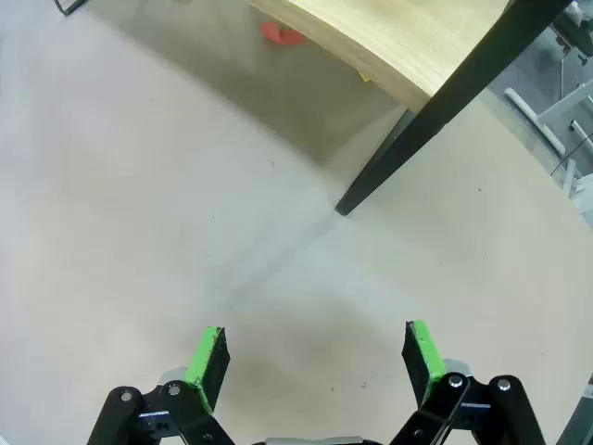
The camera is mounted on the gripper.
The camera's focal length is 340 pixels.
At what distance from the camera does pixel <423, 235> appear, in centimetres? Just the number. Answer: 26.1
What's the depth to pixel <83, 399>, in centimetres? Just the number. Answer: 23.9
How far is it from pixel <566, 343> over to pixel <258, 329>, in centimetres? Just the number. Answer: 30.6
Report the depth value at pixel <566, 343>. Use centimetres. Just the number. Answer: 24.2
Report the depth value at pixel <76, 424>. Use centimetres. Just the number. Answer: 23.4
